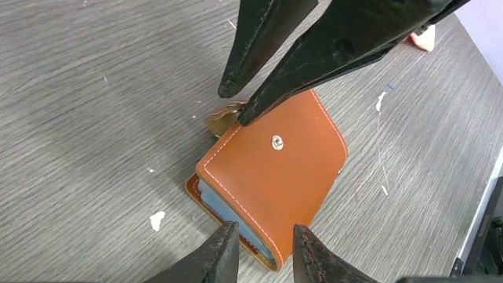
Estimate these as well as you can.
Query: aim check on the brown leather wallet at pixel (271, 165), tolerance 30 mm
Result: yes
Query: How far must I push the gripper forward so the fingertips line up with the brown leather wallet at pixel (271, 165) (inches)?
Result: 2.0 in in the pointing direction.
